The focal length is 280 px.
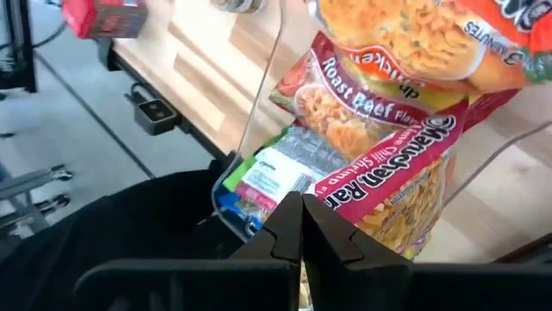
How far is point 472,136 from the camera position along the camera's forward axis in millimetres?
241

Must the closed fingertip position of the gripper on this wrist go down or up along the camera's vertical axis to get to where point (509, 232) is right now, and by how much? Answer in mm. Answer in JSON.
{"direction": "down", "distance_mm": 49}

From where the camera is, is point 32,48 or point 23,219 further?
point 23,219

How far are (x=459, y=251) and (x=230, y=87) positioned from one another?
0.318m

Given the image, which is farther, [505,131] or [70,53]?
[70,53]

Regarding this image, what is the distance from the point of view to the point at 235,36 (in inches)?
13.19

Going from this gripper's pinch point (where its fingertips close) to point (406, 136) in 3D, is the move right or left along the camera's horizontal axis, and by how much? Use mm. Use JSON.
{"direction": "right", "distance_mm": 70}

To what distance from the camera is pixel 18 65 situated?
2.074 feet

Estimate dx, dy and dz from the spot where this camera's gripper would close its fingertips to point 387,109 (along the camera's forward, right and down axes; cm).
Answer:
(7.3, 6.1, -5.0)

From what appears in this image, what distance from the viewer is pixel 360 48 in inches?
6.22

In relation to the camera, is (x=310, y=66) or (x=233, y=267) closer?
(x=233, y=267)

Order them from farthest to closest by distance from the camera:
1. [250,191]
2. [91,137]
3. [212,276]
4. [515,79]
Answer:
1. [91,137]
2. [250,191]
3. [515,79]
4. [212,276]

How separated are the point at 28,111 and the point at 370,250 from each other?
392.4 centimetres

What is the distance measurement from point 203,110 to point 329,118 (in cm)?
25.0

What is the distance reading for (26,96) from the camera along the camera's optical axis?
9.283 feet

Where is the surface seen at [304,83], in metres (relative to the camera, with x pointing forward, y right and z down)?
(0.216, 0.021, -0.057)

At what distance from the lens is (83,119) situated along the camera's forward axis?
7.829 ft

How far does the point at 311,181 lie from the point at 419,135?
0.100 meters

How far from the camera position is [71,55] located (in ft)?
7.038

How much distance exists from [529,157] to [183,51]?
0.399 m

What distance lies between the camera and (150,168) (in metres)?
2.090

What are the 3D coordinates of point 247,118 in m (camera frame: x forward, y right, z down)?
(0.368, -0.039, -0.051)

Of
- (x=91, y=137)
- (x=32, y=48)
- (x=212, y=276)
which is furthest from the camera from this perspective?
(x=91, y=137)

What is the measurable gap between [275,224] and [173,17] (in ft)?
1.271

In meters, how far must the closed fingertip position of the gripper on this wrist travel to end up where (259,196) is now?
0.159

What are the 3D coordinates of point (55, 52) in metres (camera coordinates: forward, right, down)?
(2.256, -1.792, -0.851)

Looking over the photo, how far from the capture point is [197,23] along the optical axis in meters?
0.358
